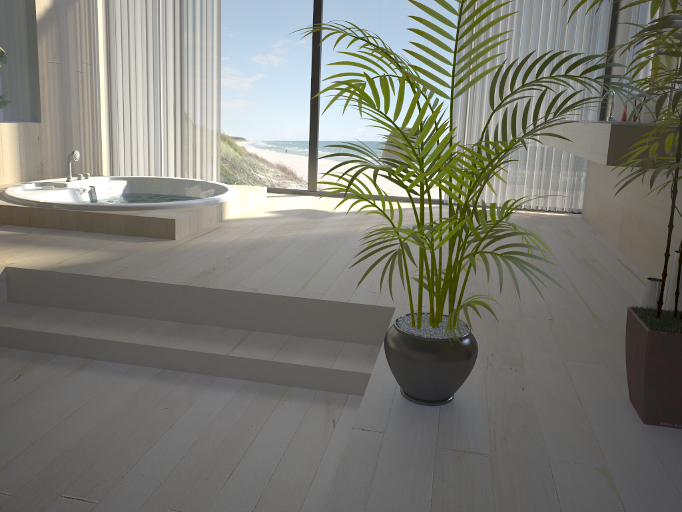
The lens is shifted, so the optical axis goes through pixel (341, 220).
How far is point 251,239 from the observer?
140 inches

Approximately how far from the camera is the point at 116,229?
3520 mm

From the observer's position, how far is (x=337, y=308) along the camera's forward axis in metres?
2.45

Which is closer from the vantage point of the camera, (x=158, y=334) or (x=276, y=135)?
(x=158, y=334)

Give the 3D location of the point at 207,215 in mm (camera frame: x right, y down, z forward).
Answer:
(-876, -32, 3867)

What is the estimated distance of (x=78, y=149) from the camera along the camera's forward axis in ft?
17.6

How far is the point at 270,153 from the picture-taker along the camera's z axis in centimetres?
1540

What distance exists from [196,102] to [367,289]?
347cm

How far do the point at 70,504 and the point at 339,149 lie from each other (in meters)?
14.3

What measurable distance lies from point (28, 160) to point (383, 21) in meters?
11.7

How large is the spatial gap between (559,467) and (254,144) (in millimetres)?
14386

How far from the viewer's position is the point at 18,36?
4622 mm

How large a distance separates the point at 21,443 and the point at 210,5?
14.4ft

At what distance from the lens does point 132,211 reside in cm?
363

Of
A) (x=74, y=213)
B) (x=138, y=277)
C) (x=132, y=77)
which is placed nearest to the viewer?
(x=138, y=277)

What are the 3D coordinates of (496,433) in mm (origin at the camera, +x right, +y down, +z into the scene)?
(391, 533, 1481)

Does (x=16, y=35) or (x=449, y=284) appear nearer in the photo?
(x=449, y=284)

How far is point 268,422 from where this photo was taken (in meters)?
1.99

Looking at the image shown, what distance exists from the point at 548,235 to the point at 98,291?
2.91 meters

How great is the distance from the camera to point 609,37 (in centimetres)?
477

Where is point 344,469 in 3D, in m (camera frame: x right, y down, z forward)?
(0.01, 0.55, 1.31)

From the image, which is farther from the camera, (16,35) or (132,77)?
(132,77)

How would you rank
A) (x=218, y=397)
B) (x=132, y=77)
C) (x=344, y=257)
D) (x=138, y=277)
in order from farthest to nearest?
1. (x=132, y=77)
2. (x=344, y=257)
3. (x=138, y=277)
4. (x=218, y=397)
